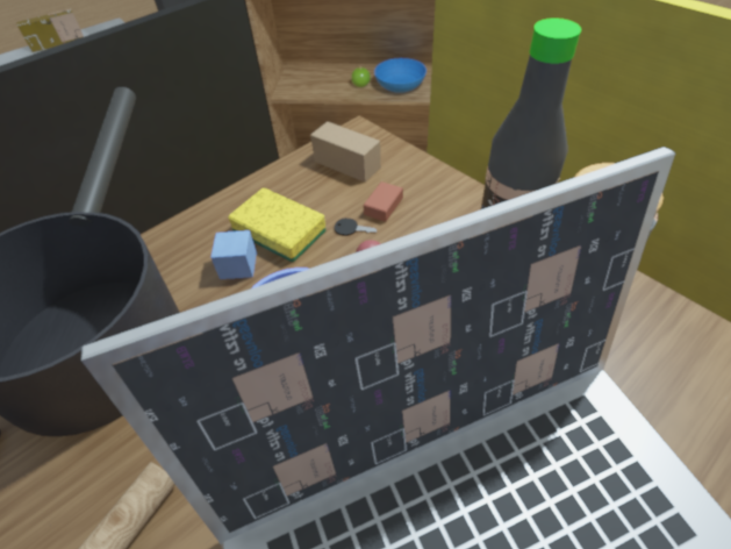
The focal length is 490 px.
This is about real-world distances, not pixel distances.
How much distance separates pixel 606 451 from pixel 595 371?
67 millimetres

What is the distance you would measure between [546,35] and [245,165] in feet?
2.39

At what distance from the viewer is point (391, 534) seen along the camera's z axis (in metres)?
0.33

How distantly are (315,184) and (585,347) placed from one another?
36.2 cm

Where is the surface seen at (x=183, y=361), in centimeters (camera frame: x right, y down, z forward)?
(-8.5, 4.0, 22.9)

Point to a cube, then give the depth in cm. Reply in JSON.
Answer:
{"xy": [234, 255], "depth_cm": 48.2}

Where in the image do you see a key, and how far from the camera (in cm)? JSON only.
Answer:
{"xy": [350, 227], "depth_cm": 54.4}

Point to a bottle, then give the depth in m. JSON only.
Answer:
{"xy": [534, 120], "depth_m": 0.366}

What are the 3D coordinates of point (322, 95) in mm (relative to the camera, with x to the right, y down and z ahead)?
(-138, -570, 1572)

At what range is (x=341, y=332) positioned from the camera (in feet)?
0.85

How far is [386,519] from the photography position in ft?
1.11

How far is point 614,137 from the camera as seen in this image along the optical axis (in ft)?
1.99

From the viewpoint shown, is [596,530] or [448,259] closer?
[448,259]

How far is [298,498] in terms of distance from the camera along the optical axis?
0.34 meters

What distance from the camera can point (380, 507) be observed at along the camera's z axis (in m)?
0.34

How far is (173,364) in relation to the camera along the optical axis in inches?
8.98

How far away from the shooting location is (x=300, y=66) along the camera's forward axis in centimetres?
168.1

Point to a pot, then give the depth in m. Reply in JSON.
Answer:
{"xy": [70, 299], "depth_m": 0.494}

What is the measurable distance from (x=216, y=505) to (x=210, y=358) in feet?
0.42

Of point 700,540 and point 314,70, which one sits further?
point 314,70

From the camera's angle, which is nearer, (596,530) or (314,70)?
(596,530)
